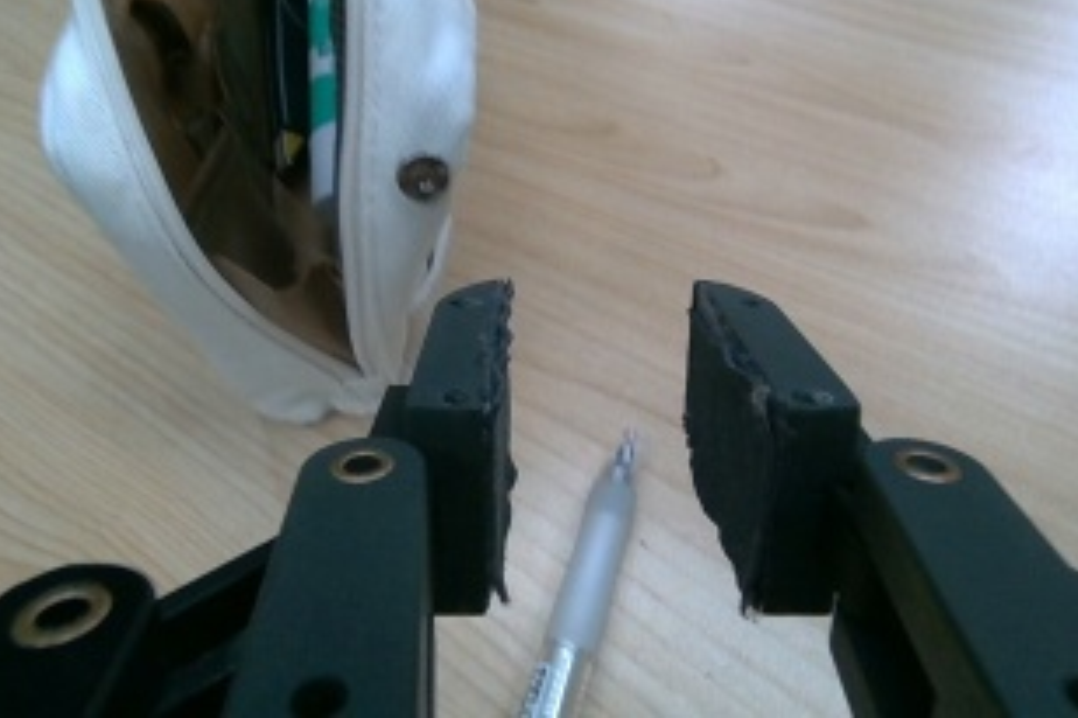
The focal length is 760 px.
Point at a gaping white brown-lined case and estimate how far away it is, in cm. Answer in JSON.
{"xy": [295, 288], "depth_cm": 16.2}
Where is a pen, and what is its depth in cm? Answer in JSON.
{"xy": [579, 621], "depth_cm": 16.1}
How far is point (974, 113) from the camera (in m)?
0.27
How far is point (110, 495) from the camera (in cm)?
19.7
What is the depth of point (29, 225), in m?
0.26
